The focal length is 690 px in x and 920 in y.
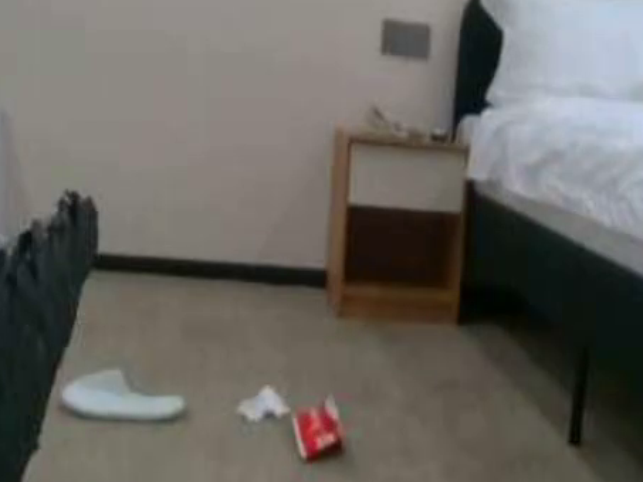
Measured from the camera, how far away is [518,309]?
2438 millimetres

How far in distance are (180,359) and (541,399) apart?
91.7 centimetres

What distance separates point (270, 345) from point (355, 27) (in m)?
0.97

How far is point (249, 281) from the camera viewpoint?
97.61 inches

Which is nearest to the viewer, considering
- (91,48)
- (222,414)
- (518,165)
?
(222,414)

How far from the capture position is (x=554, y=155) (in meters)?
1.62

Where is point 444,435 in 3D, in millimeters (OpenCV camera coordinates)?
(270, 320, 1516)

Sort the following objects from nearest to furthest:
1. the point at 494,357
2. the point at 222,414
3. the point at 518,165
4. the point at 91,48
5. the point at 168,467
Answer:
1. the point at 168,467
2. the point at 222,414
3. the point at 518,165
4. the point at 494,357
5. the point at 91,48

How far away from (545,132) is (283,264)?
1.08 meters

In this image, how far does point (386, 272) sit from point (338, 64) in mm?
592

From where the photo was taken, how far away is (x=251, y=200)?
2.45 metres

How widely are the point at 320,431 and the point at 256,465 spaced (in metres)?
0.15

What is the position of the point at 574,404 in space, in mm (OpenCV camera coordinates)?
(561, 273, 1534)

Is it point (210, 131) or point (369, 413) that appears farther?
point (210, 131)

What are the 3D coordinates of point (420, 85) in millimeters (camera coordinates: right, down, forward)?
(358, -422, 2487)

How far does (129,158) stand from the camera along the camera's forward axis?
2384mm

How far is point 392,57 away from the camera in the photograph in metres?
2.46

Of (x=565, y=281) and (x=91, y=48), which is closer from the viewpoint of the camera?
(x=565, y=281)

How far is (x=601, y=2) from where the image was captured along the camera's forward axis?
2337 mm

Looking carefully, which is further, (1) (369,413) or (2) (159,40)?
(2) (159,40)

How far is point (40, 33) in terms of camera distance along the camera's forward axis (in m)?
2.30

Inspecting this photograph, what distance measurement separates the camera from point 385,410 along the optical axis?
63.36 inches

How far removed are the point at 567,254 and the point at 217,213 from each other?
1.27 meters
